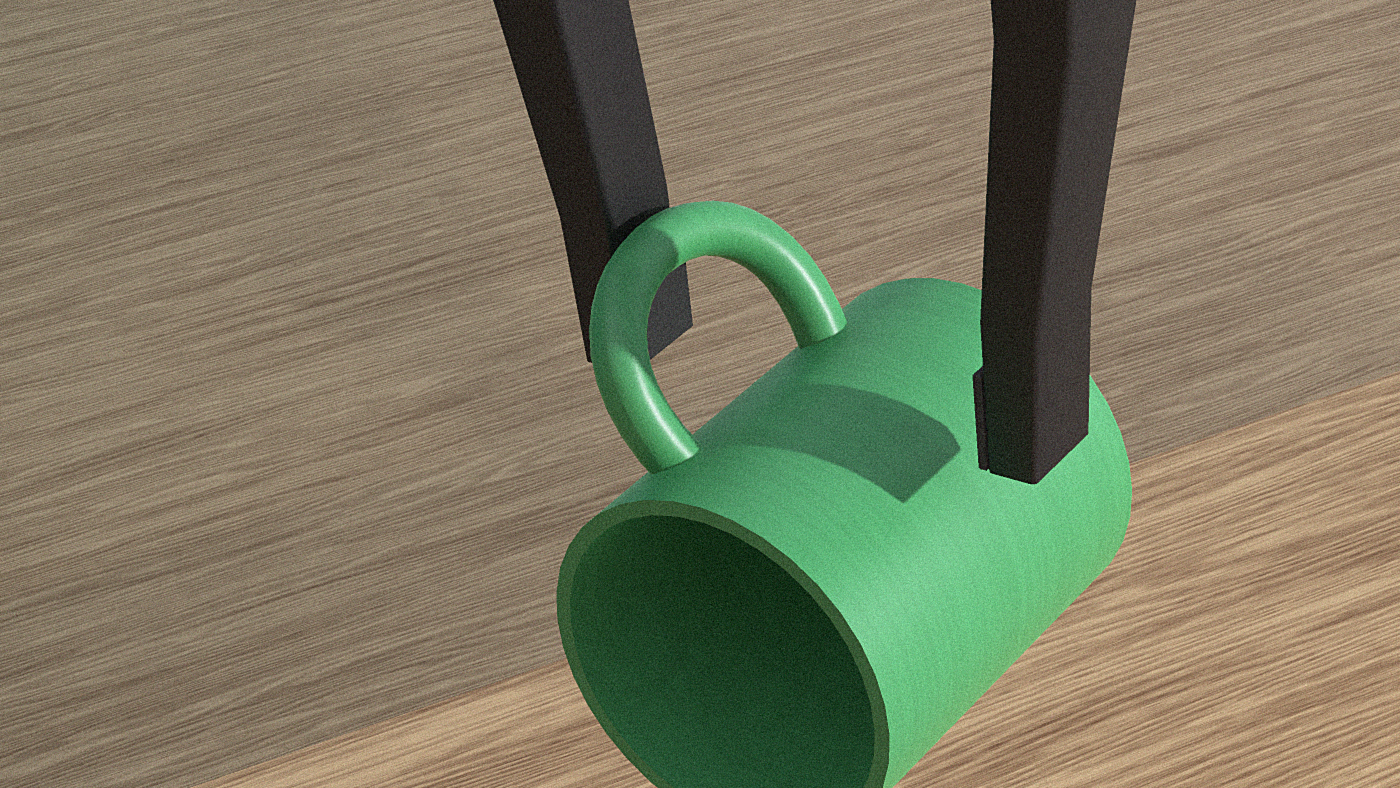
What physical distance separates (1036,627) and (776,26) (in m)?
2.653

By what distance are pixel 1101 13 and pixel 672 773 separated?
16.8 centimetres

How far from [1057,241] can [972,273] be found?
219.5 centimetres

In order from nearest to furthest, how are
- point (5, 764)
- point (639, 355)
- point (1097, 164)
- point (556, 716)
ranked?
point (1097, 164), point (639, 355), point (556, 716), point (5, 764)

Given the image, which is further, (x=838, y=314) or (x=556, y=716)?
(x=556, y=716)

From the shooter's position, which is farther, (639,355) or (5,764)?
(5,764)

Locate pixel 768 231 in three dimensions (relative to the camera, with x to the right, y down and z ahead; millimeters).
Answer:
(12, -29, 625)

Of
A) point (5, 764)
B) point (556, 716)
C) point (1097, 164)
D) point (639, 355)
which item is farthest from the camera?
point (5, 764)

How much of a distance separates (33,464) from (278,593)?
0.949ft

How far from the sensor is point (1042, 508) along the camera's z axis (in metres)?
0.614

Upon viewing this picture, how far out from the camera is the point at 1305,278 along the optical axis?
2.701m

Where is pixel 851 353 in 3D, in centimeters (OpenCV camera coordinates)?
(2.7, -0.7, 62.1)

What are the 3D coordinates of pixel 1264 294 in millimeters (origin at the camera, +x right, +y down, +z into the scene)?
(435, -77, 2680)

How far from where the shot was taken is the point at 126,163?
9.980 ft

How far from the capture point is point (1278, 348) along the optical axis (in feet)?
8.520

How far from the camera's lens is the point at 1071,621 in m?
1.083

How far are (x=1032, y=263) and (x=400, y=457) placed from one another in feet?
6.509

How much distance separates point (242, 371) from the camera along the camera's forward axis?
2.662 metres

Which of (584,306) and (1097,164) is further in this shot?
(584,306)

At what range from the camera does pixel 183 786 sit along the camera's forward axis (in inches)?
84.60

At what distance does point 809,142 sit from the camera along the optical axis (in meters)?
2.997

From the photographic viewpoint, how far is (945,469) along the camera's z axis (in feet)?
1.972

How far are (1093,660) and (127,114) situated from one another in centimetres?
220.4
